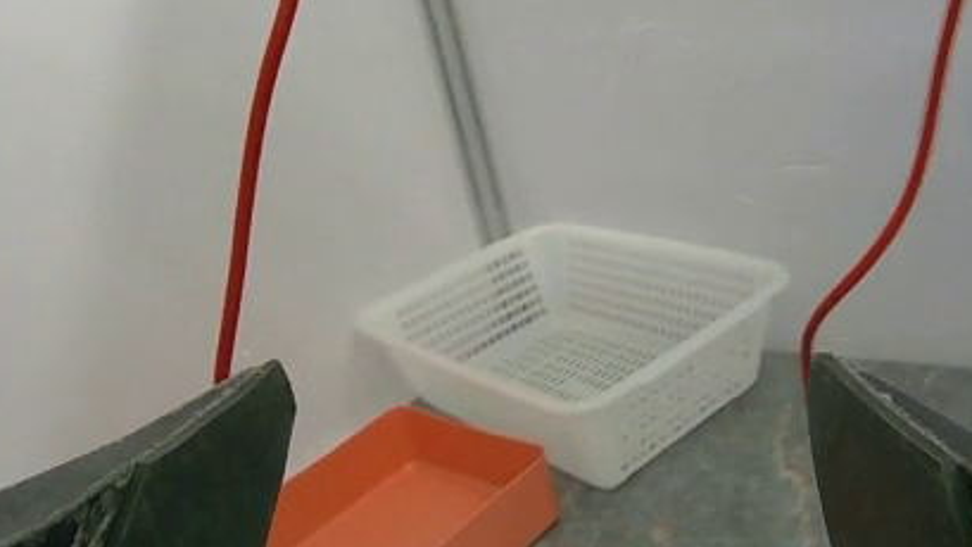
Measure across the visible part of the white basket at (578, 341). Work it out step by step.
Physical span ≈ 36.7 cm
Edges: (369, 308), (748, 387)
Apparent span = √((748 − 369)² + (387 − 308)²) = 387 px
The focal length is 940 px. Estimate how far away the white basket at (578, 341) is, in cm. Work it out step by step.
Distance from the camera = focal length × physical span ÷ apparent span = 940 × 36.7 ÷ 387 = 89.1 cm
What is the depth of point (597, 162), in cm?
95.3
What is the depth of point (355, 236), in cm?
89.9
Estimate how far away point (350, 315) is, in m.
0.897
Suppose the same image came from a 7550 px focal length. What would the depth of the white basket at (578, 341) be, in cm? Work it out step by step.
Distance from the camera = focal length × physical span ÷ apparent span = 7550 × 36.7 ÷ 387 = 716.0 cm
